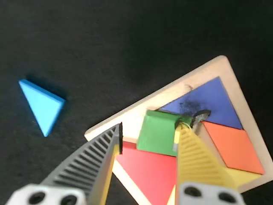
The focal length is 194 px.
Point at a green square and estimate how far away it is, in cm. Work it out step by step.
Pixel: (155, 133)
Endpoints: (160, 154), (167, 112)
Size in pixels = √((167 − 160)² + (154 − 112)²) = 43 px
Real size ≈ 3.4 cm
Depth = focal length × real size / size in pixels = 194 × 3.4 / 43 = 15.3 cm
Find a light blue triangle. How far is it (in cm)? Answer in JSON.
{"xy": [41, 105], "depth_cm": 14.1}
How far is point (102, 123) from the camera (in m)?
0.151
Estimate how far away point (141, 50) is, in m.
0.134
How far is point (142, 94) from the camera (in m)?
0.145
